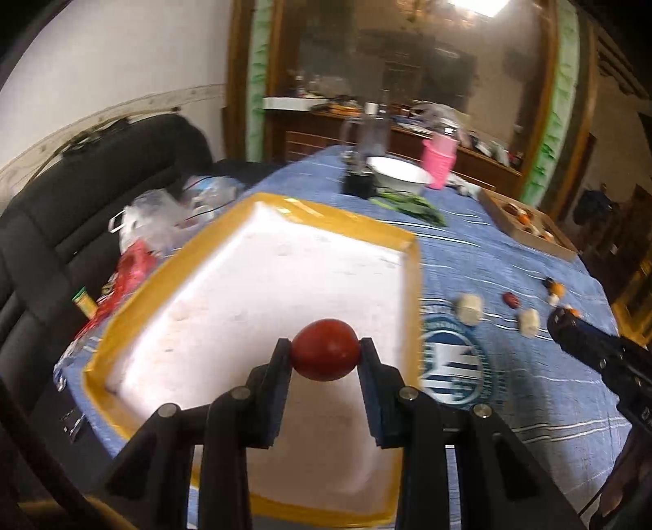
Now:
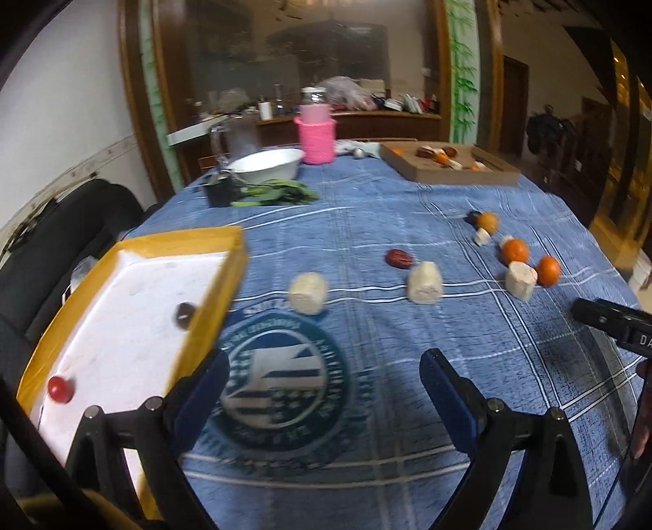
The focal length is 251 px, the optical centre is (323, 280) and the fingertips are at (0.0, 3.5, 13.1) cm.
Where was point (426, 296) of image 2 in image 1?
[530, 333]
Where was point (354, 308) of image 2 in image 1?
[492, 328]
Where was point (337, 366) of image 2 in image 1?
[487, 366]
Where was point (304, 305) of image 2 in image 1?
[468, 317]
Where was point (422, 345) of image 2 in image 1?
[526, 363]
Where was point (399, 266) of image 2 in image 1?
[511, 306]
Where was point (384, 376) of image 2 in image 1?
[511, 377]
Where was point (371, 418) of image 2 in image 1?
[506, 402]
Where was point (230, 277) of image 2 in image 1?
[415, 278]
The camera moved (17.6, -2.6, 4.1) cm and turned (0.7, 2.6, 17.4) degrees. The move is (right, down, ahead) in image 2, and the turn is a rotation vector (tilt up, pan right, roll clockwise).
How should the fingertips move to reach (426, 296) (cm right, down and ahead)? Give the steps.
In image 1: (530, 333)
Lens distortion: too large to triangulate
Depth ≈ 21.1 cm
Right of the camera ≈ 9.2 cm
Down from the camera ≈ 1.4 cm
Offset = (right, down, depth) - fingertips = (9.2, 1.4, 21.1) - (0.0, 3.5, 13.1) = (9.2, -2.1, 8.0) cm
Between the fingers? no
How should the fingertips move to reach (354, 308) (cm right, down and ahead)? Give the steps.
In image 1: (492, 328)
Lens distortion: too large to triangulate
Depth ≈ 22.3 cm
Right of the camera = (x - centre x) · depth / focal length = (354 - 323) · 22.3 / 251 = 2.8 cm
Down from the camera = (y - centre y) · depth / focal length = (308 - 280) · 22.3 / 251 = 2.5 cm
Offset = (right, down, depth) - fingertips = (2.8, 2.5, 22.3) - (0.0, 3.5, 13.1) = (2.8, -1.0, 9.2) cm
Between the fingers? no
